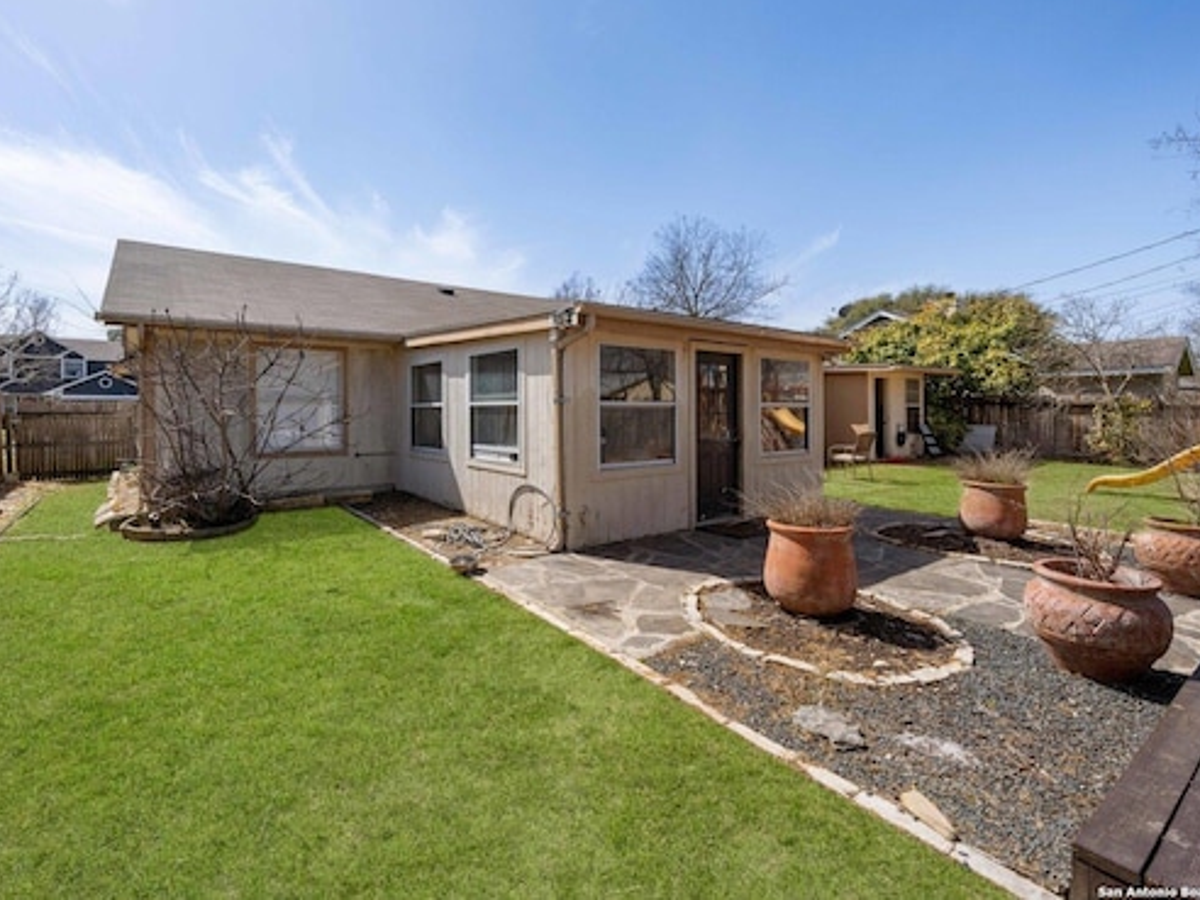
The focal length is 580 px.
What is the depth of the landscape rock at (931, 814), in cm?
235.9
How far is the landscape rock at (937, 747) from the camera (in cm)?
282.6
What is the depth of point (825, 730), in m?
2.990
